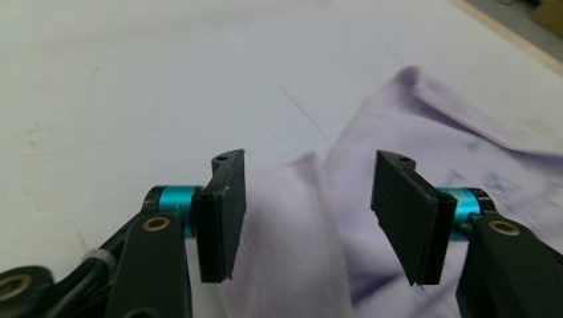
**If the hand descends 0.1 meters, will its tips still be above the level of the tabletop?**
No

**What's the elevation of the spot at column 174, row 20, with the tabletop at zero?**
It's 0.000 meters up.

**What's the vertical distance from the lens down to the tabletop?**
It's 0.139 meters up.

